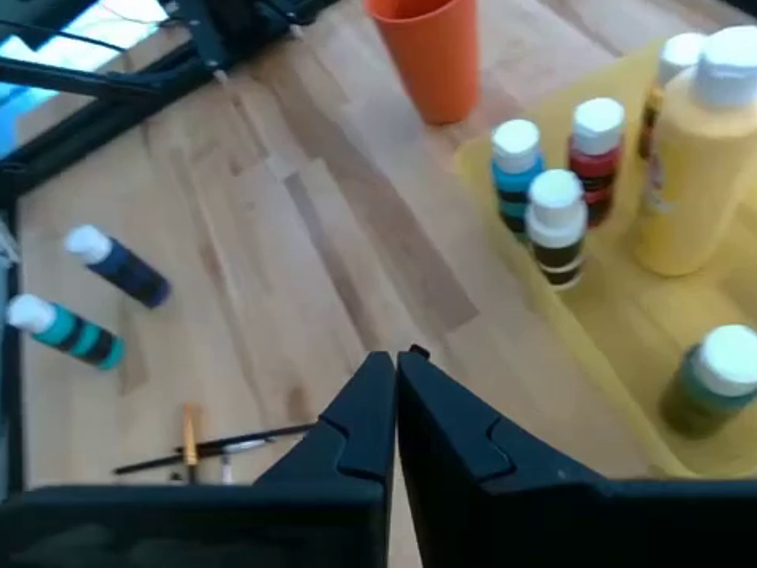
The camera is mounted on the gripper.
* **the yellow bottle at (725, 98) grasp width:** 0.046m
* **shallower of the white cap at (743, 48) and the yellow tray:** the white cap
